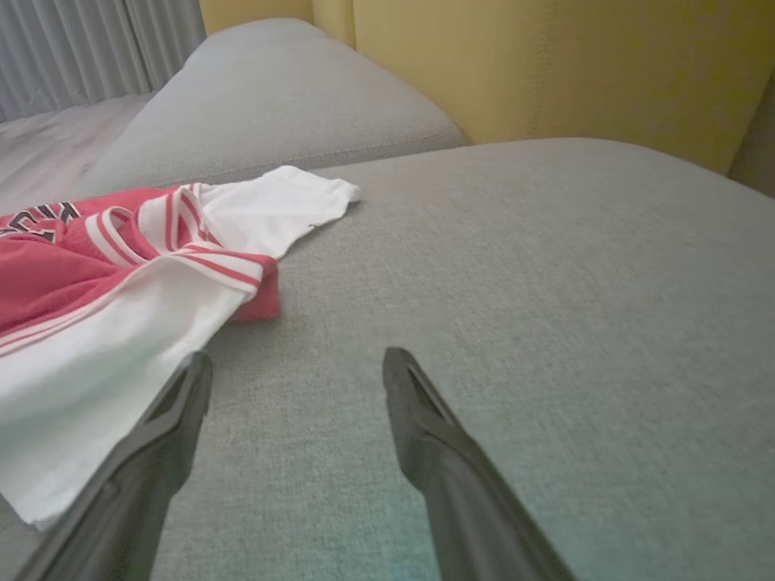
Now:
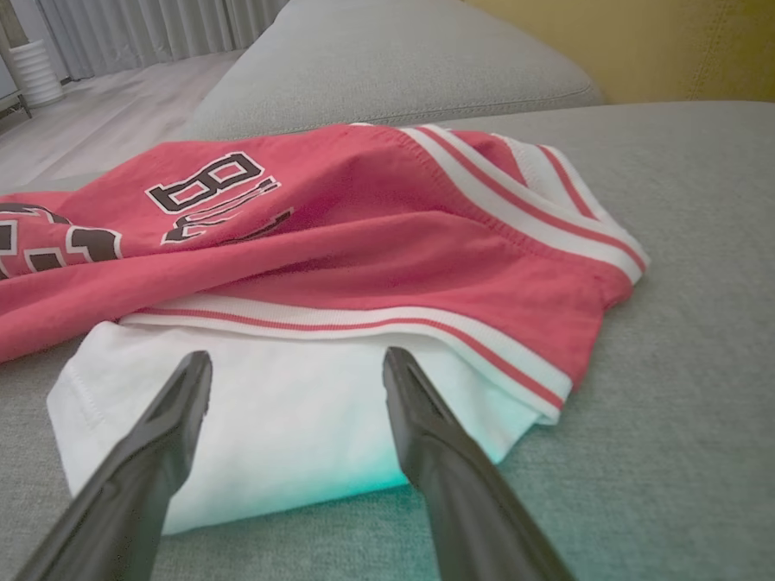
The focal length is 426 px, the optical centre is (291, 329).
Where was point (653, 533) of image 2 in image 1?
[405, 525]
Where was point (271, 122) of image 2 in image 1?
[167, 171]
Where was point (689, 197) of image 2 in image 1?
[484, 234]
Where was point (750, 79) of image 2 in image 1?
[573, 117]
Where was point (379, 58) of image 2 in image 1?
[267, 108]
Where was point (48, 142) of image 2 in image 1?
out of view
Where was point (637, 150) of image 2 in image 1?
[454, 194]
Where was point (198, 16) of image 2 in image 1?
[112, 60]
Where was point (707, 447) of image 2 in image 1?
hidden
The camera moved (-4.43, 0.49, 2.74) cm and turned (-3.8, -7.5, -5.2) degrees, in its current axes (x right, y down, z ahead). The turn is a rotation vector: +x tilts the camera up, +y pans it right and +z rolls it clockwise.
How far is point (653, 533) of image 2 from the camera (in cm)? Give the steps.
Same point in image 1: (405, 525)
Lens distortion: too large to triangulate
Depth: about 10.4 cm
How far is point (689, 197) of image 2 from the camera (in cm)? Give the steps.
Same point in image 1: (484, 234)
Lens distortion: too large to triangulate
Depth: about 19.8 cm
